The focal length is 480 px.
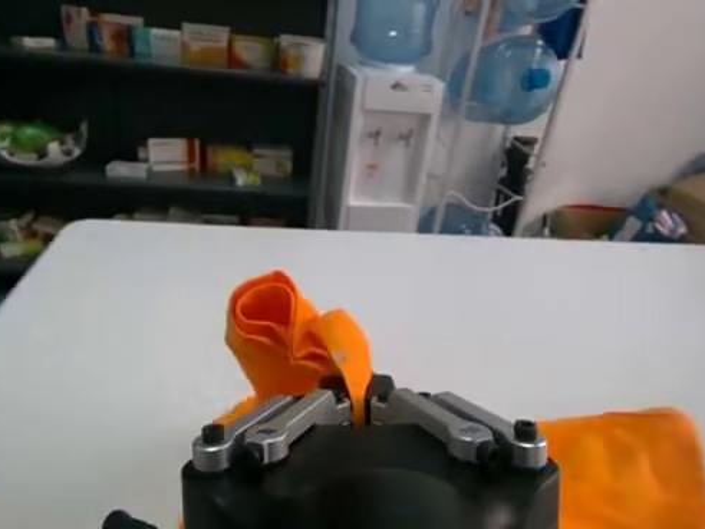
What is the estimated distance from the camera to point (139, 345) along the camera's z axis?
405mm

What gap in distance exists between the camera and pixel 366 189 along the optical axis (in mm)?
1620

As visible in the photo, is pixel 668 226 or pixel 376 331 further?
pixel 668 226

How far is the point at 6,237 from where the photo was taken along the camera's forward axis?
1661mm

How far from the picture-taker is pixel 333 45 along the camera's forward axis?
5.239ft

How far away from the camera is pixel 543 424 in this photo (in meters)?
0.375

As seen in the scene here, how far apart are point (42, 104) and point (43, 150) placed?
27.6 cm

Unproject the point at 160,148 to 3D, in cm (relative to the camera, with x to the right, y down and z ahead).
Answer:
(-67.4, -40.4, 162.6)

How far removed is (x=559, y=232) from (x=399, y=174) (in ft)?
3.116

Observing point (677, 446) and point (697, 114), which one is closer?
point (677, 446)

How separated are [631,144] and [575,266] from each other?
1829 mm

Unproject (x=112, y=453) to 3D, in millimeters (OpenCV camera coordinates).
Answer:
(-163, 128, 310)

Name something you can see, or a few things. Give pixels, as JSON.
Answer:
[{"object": "orange cloth", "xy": [300, 337]}]

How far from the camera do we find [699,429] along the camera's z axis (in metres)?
0.412

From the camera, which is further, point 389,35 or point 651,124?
point 651,124

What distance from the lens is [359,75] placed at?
1411 millimetres

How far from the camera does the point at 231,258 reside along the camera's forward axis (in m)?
0.553

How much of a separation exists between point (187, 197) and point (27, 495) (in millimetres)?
1630
